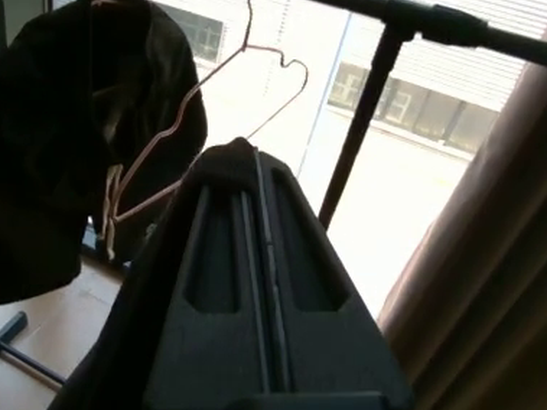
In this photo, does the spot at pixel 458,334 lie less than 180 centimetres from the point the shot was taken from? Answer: Yes.
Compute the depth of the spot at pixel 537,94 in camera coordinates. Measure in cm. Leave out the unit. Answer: 77.1
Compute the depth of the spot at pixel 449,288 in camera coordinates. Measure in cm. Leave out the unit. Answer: 95.6
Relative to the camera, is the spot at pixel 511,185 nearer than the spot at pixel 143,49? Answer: No.
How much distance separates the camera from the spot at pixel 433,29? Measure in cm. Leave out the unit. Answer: 45.7
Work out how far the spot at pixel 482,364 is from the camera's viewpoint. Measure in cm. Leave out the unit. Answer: 99.2
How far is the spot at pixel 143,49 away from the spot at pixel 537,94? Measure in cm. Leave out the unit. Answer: 60.4
